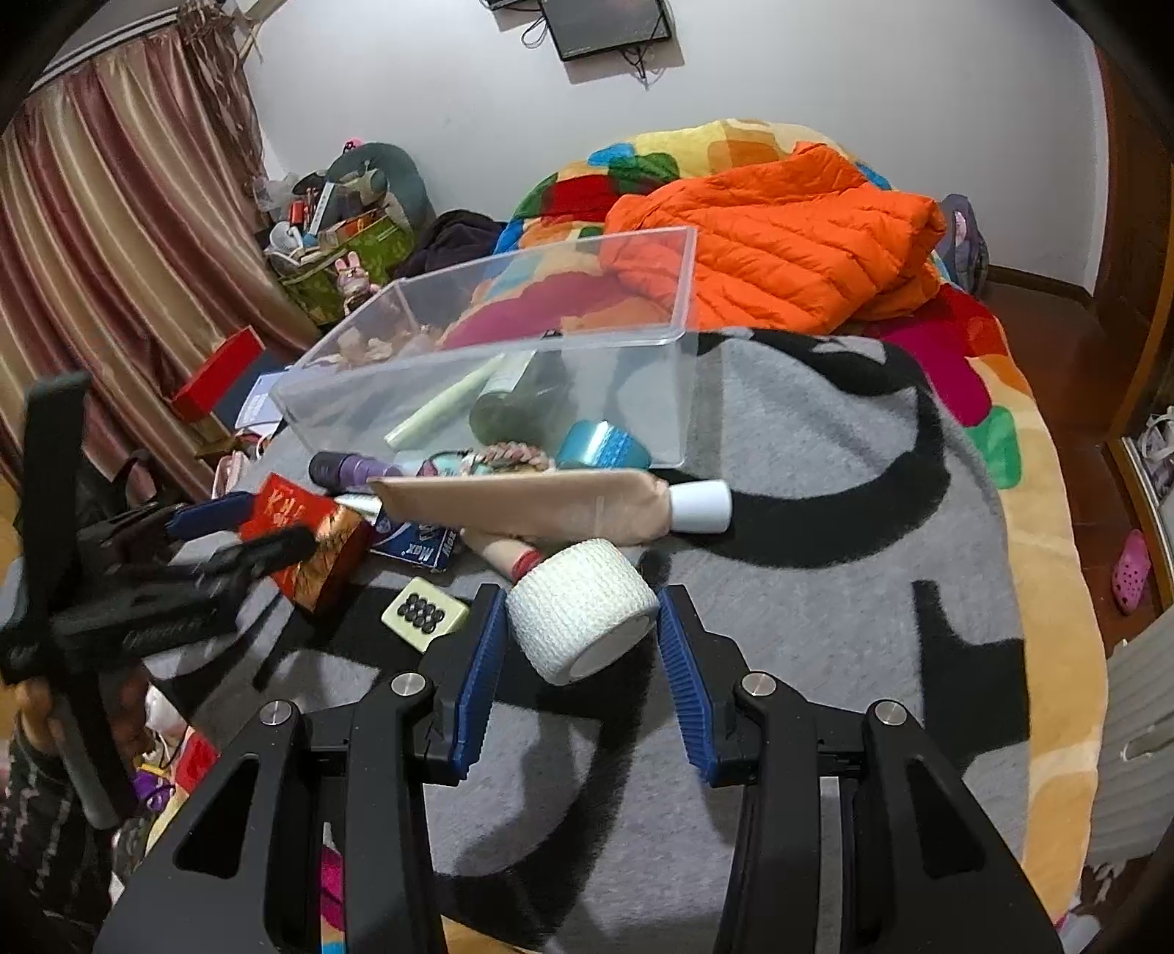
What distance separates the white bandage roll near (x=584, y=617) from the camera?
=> 0.106 m
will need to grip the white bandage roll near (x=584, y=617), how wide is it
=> 0.036 m
